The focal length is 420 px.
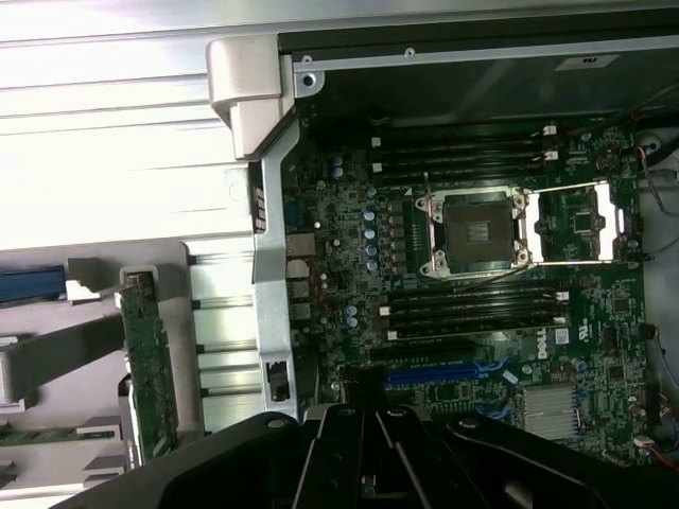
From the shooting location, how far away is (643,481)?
0.078 m

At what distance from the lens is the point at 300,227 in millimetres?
347

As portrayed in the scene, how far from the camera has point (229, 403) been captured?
37.5 centimetres

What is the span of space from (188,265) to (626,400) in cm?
40.3

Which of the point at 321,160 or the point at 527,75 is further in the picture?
the point at 321,160

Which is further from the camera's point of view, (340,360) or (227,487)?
(340,360)

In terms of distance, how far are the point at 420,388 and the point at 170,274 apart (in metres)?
0.234

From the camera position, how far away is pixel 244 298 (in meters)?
0.371

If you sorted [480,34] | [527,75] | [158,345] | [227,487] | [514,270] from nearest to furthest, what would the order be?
[227,487] < [480,34] < [527,75] < [158,345] < [514,270]

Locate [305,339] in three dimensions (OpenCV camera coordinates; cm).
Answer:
(-2.8, 6.6, 34.7)

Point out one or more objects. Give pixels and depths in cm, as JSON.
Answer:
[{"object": "gpu", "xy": [149, 372], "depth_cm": 31.0}, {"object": "open processor socket", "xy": [474, 228], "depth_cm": 35.2}]

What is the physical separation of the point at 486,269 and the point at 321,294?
141 millimetres

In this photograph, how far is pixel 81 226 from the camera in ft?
1.211

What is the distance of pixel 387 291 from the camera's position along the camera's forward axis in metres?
0.352

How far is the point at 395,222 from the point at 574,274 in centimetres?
16.3

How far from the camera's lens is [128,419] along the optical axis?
29.3 cm

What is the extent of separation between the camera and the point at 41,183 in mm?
368

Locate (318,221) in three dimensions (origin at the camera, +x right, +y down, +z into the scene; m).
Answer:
(-0.016, -0.032, 0.351)
